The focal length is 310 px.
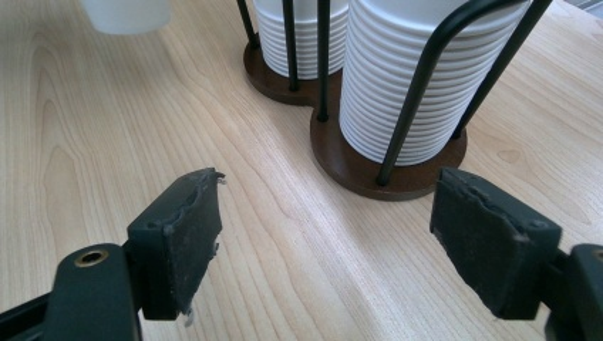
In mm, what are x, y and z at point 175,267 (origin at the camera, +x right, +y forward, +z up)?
(-27, 68, -21)

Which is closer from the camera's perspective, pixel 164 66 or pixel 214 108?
pixel 214 108

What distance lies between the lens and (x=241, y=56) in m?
0.28

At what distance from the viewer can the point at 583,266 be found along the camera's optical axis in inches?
2.26

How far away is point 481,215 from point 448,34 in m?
0.06

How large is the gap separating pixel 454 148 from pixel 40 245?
0.28 meters

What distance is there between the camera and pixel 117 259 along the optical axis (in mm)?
63

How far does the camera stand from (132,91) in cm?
26.8

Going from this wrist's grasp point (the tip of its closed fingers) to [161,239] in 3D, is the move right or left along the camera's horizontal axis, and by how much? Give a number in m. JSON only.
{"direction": "left", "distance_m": 0.038}

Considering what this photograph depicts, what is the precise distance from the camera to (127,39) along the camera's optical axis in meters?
0.31

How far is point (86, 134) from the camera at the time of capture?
0.25 m

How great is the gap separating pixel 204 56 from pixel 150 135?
0.10 m

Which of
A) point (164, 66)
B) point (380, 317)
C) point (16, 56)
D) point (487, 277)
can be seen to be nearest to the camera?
point (487, 277)

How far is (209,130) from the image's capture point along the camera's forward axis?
0.785ft

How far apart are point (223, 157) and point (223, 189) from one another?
0.090 feet

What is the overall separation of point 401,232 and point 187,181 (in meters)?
0.14

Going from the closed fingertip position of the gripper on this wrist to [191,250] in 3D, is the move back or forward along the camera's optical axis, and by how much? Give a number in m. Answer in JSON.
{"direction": "back", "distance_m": 0.036}

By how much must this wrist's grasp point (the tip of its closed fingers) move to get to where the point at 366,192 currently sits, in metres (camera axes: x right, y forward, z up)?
(0.033, 0.082, -0.005)

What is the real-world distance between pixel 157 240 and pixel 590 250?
0.09 m

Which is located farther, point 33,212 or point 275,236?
point 33,212

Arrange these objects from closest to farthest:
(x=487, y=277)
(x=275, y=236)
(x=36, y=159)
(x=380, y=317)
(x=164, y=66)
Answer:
1. (x=487, y=277)
2. (x=380, y=317)
3. (x=275, y=236)
4. (x=36, y=159)
5. (x=164, y=66)

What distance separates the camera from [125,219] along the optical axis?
0.669 feet

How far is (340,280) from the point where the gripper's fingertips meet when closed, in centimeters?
8.3

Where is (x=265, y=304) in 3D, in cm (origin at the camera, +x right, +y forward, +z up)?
(-1.9, 17.0, -7.4)

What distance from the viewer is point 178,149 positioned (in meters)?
0.23

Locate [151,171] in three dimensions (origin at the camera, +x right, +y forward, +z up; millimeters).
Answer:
(-108, 223, 0)

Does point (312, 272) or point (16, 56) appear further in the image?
point (16, 56)
